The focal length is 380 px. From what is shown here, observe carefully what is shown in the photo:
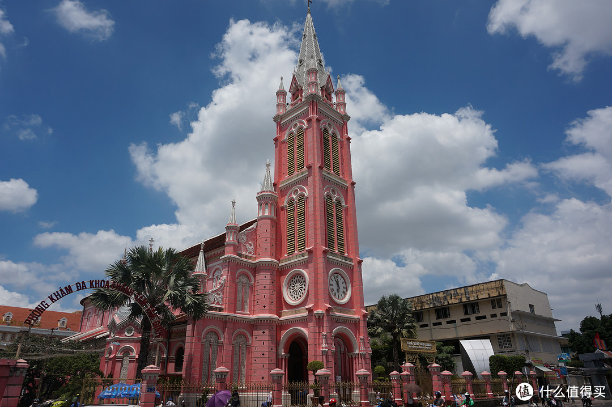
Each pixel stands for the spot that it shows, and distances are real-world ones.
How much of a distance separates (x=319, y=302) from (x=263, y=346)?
217 inches

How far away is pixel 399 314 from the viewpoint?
3612cm

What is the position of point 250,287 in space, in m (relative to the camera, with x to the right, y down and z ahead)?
(-4.57, 6.91, 31.64)

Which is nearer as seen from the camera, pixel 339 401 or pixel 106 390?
pixel 106 390

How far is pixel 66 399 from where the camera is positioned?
25.2 metres

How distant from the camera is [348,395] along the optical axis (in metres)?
27.4

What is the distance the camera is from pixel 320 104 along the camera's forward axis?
36.5 meters

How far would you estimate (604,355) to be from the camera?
33344mm

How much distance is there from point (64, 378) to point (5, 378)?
1820 centimetres

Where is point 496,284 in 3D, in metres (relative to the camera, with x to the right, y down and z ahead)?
(21.90, 9.37, 44.06)

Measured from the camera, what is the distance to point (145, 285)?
2392 centimetres

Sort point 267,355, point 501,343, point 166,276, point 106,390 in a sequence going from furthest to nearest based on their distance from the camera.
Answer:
1. point 501,343
2. point 267,355
3. point 166,276
4. point 106,390

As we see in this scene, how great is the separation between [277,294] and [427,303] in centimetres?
2679

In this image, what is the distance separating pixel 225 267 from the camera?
30641mm

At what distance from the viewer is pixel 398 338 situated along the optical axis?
35812mm

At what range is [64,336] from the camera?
2456 inches

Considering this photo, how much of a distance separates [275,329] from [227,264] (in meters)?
6.36

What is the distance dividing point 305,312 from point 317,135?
613 inches

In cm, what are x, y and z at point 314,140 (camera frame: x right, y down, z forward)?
(79, -566, 3425)

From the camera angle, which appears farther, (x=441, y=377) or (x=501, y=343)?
(x=501, y=343)

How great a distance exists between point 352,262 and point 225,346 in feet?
41.0

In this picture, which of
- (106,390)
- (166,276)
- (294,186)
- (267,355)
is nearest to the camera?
(106,390)

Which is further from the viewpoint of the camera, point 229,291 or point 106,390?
point 229,291
